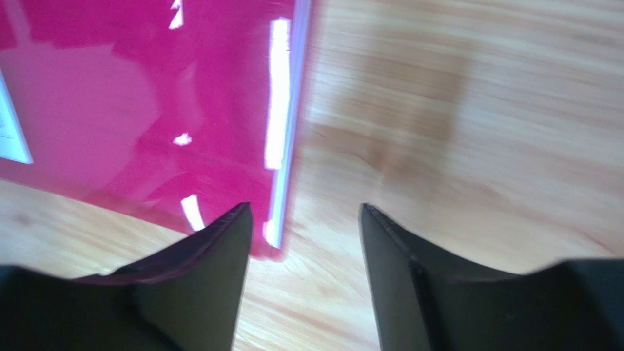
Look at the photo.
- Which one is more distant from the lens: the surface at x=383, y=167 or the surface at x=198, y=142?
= surface at x=198, y=142
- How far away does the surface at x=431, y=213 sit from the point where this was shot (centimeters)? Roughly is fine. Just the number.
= 16
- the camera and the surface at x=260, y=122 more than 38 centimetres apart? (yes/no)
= No.
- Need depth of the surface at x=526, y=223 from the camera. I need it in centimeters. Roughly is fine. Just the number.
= 15
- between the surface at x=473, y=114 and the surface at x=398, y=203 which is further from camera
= surface at x=398, y=203
